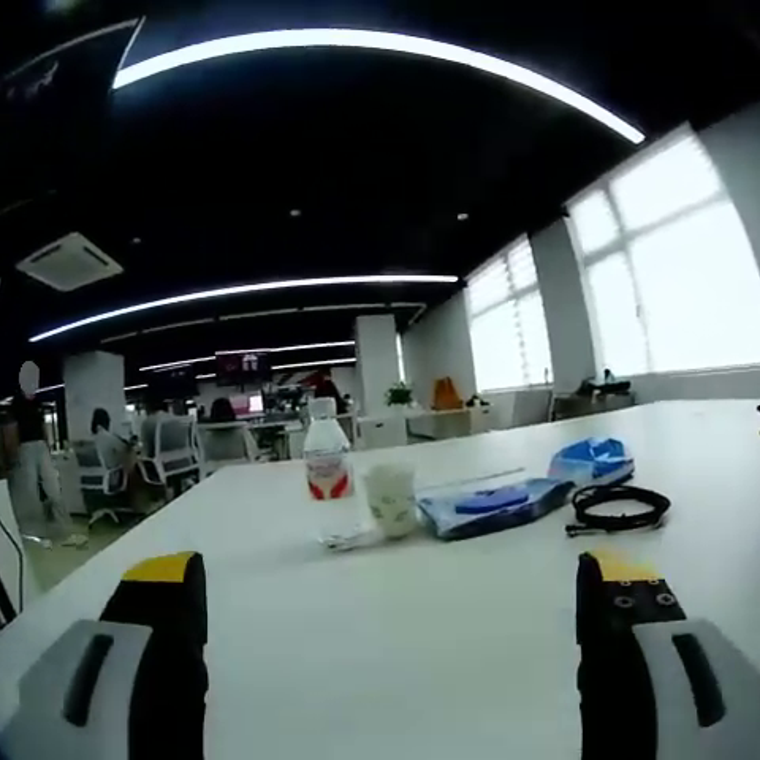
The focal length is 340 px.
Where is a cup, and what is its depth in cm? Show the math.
Location: (390, 482)
Endpoints: (367, 503), (415, 500)
Size in the image = sqrt((415 - 367)**2 + (503 - 500)**2) = 48 px
Real size ~ 5.6 cm
Depth = focal length * real size / size in the image = 340 * 5.6 / 48 = 39.7 cm
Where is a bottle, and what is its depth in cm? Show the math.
Location: (326, 444)
Endpoints: (306, 474), (350, 470)
Size in the image = sqrt((350 - 306)**2 + (474 - 470)**2) = 44 px
Real size ~ 5.0 cm
Depth = focal length * real size / size in the image = 340 * 5.0 / 44 = 38.6 cm
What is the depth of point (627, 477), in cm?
45.6
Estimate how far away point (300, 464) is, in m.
1.018
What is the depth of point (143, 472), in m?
2.390
